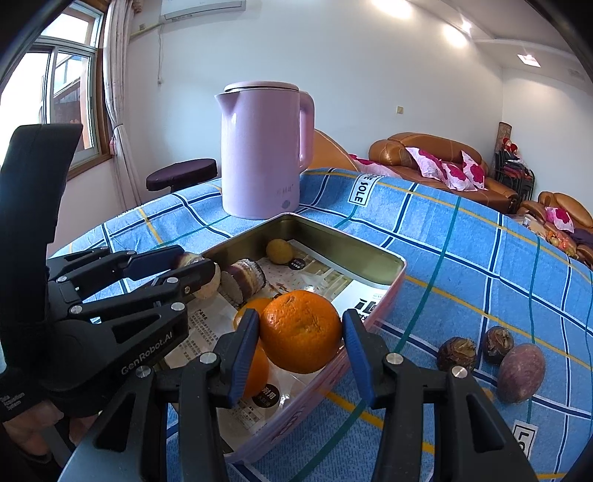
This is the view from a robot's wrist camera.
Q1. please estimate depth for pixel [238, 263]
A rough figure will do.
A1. Roughly 8 in from the viewpoint.

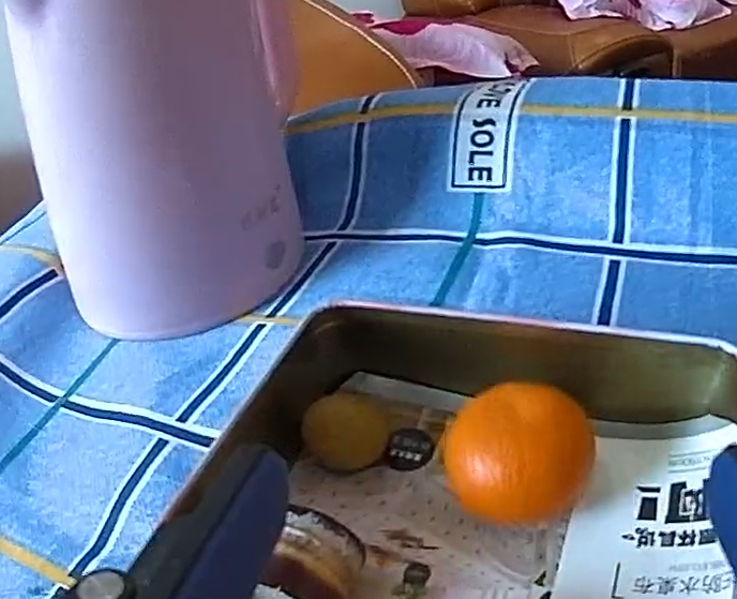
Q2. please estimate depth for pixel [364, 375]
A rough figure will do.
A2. Roughly 10 in from the viewpoint.

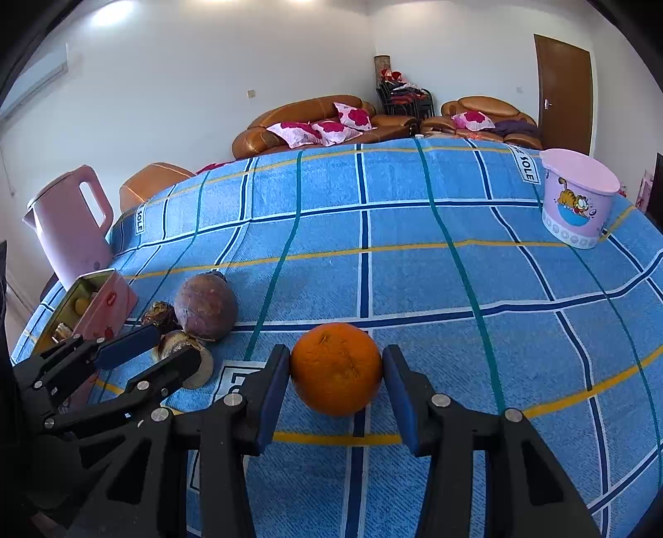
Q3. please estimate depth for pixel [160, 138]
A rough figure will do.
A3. Roughly 60 in from the viewpoint.

